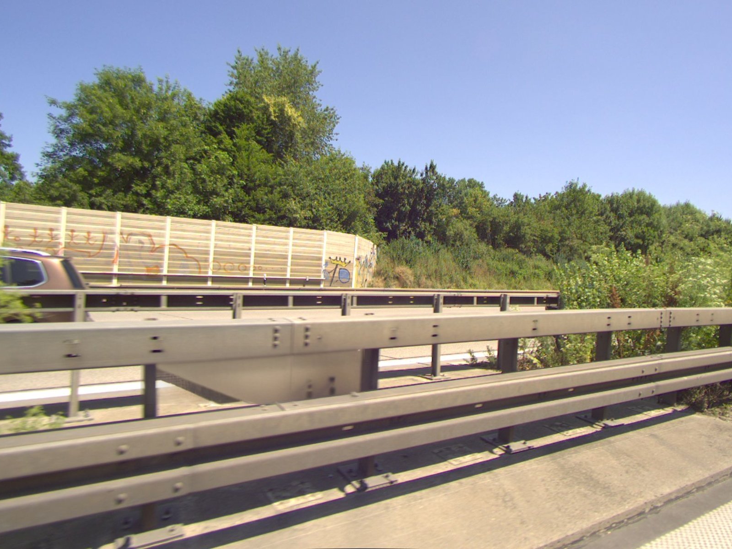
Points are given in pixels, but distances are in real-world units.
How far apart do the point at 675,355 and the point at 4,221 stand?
21973mm

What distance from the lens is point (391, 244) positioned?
34484mm

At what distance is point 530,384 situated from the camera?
3211mm

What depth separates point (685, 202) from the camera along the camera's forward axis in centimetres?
6175

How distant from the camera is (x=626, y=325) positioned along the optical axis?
4.23 meters

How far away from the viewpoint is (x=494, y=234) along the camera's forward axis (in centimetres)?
4237

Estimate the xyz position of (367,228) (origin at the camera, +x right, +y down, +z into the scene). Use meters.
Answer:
(0.11, -3.21, 33.25)

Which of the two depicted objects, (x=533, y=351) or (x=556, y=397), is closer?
(x=556, y=397)

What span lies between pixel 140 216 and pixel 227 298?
18103 millimetres

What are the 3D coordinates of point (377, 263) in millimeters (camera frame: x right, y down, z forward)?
(783, -743, 32134)

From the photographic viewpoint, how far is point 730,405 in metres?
5.09

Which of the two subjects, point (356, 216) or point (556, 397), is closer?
point (556, 397)

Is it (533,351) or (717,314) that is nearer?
(717,314)

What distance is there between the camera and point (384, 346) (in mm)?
2769

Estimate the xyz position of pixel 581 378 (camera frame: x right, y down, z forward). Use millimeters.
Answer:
(1682, 779, 3507)

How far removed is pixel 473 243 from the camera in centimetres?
3980

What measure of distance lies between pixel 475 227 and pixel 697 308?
3866 cm

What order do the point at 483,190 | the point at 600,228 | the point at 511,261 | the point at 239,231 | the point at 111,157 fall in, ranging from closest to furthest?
the point at 239,231, the point at 111,157, the point at 511,261, the point at 483,190, the point at 600,228

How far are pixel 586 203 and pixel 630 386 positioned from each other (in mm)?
51204

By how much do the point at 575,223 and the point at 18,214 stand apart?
4663 centimetres

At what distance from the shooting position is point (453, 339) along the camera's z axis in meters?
3.08

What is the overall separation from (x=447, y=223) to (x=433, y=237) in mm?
2812

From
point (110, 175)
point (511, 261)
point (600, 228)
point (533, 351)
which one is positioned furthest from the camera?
point (600, 228)
